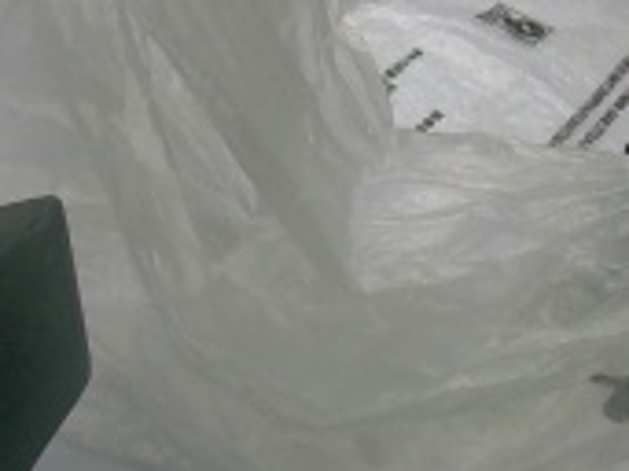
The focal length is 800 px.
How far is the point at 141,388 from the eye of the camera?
6.30 inches

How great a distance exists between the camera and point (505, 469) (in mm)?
150

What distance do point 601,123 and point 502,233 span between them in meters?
0.140

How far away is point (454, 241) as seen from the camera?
95 mm

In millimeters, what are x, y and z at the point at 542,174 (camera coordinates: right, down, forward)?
(29, -8, 99)

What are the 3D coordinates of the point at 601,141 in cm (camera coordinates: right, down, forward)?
(8.0, -2.6, 21.4)

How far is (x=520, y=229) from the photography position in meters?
0.096

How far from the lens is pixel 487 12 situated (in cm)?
25.1

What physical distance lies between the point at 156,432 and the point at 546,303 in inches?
3.57

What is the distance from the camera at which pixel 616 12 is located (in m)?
0.254

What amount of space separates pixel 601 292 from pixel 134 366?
0.101m

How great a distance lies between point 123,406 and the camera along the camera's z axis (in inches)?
6.27

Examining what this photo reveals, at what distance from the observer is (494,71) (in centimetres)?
23.2

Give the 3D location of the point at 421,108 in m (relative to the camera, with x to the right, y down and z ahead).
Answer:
(0.030, -0.035, 0.220)

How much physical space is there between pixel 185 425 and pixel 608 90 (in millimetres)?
155

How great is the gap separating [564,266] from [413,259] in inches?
0.72

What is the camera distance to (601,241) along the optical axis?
94mm
